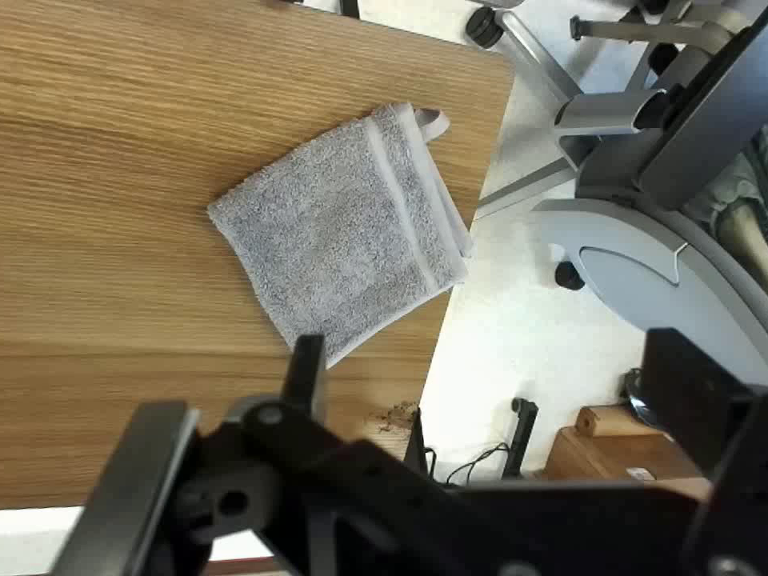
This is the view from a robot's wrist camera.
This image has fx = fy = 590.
### i need the depth for the towel
In metres, please. Just the number.
0.462

### teleop here, will the towel fit between the pads at 0.23 m open?
Yes.

### What's the camera's distance to the chair? In metres, please. Just the number.
0.675

### How far is the towel at (348, 228) from the chair at (636, 275)? In metres, please. Just the number.
0.382

